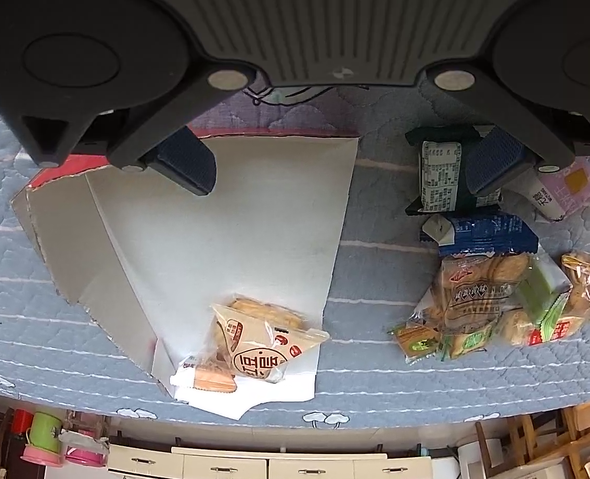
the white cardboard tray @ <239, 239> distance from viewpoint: 0.26 metres
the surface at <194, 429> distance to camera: 2.15 metres
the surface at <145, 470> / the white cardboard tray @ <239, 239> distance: 2.53 metres
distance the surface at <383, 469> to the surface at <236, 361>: 2.60 metres
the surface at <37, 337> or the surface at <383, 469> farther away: The surface at <383, 469>
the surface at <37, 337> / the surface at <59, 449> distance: 2.51 metres
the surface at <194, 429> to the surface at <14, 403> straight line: 1.36 metres
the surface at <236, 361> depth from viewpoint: 0.32 metres
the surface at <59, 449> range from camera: 2.03 metres
